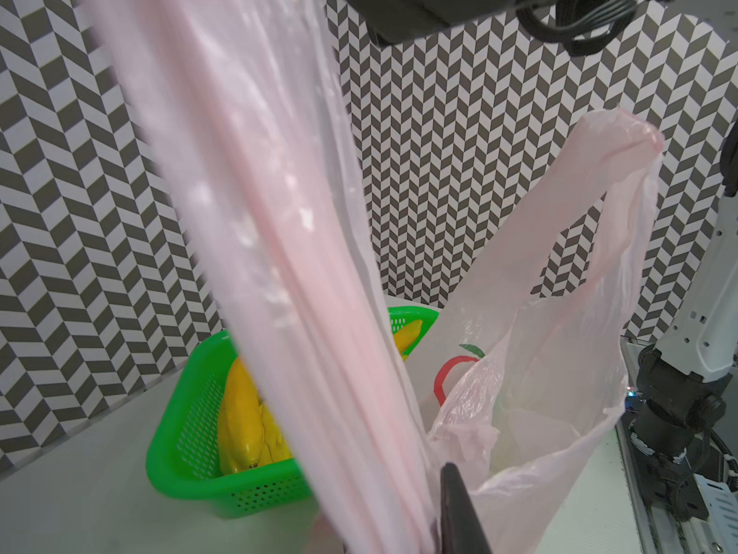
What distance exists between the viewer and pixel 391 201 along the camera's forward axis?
0.770m

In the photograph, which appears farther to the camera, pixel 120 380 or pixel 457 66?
pixel 457 66

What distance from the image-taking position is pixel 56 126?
443mm

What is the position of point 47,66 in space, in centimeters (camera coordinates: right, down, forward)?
(-34.6, -21.3, 43.1)

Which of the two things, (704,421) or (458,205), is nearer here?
(704,421)

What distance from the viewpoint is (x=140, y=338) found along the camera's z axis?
55.1 cm

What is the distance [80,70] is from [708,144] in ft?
2.967

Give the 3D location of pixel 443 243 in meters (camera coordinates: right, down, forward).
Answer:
(0.188, -0.074, 0.743)

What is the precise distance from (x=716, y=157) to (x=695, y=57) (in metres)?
0.154

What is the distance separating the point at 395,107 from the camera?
69.3 cm

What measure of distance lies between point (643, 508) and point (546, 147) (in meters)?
0.565

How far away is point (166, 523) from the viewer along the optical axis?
0.357 m

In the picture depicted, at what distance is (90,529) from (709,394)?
27.48 inches

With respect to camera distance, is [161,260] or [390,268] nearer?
[161,260]

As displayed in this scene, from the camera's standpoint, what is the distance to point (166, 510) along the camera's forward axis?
368 millimetres

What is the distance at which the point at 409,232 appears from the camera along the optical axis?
77.4 cm

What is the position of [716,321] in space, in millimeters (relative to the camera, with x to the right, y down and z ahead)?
(371, 42, 275)

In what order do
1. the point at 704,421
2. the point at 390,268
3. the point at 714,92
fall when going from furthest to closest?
the point at 390,268
the point at 714,92
the point at 704,421

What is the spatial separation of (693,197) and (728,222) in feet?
1.068

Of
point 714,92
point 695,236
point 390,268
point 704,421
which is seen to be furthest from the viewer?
point 390,268

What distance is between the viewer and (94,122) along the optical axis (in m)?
0.471

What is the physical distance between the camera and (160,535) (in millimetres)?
346

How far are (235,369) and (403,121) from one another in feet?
1.852
